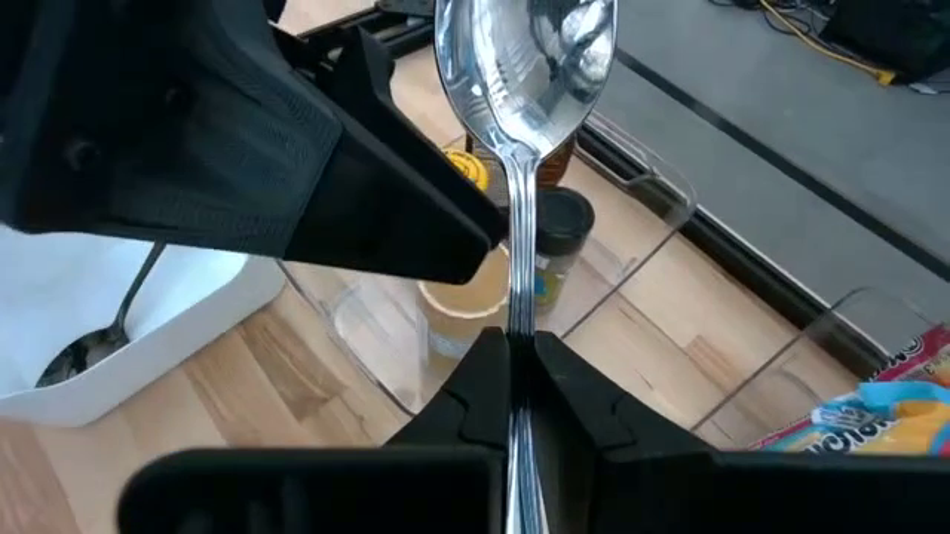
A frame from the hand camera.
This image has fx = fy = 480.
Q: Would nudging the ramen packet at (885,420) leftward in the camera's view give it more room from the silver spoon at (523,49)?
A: No.
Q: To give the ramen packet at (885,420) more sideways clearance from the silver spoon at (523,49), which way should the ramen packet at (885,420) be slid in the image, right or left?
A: Right.
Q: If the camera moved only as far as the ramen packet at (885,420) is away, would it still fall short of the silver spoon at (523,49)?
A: No.
